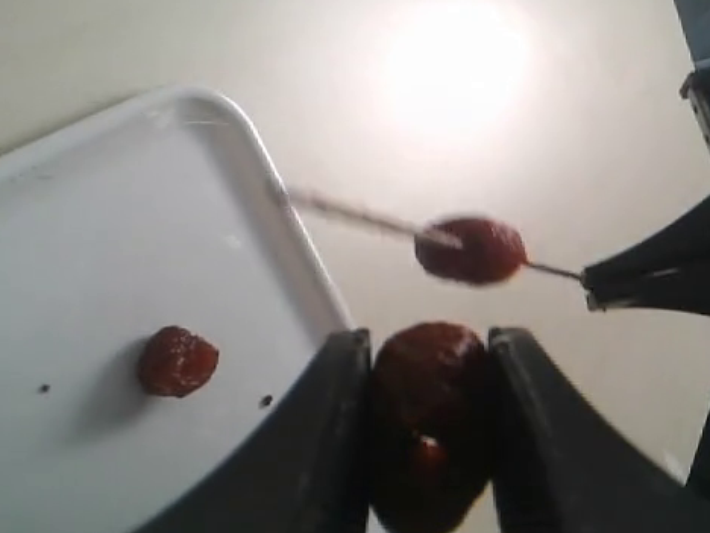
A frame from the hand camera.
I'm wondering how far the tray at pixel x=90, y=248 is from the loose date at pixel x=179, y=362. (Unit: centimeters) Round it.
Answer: 5 cm
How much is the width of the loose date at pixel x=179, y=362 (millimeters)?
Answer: 24 mm
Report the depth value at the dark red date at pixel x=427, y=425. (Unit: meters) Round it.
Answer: 0.10 m
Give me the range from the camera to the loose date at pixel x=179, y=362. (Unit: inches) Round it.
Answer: 10 in
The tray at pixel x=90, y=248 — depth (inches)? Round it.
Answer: 10 in
